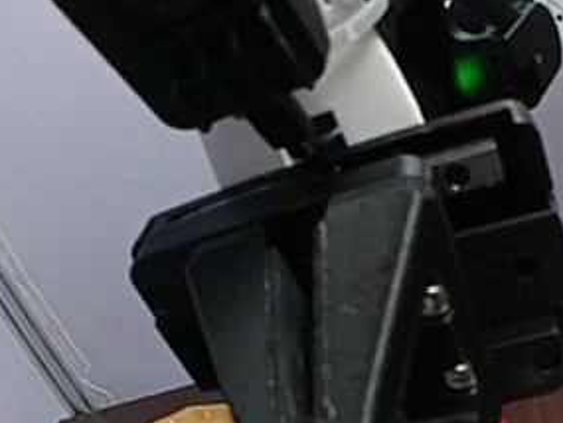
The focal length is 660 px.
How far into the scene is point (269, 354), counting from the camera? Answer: Its depth is about 11.3 cm.
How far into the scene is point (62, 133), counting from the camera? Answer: Its depth is about 80.1 cm.
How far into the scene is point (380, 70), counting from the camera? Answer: Its depth is about 14.7 cm.
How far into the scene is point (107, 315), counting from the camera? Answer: Its depth is about 90.2 cm.
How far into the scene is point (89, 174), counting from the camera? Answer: Its depth is about 81.7 cm.
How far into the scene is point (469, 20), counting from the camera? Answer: Its depth is about 23.5 cm.
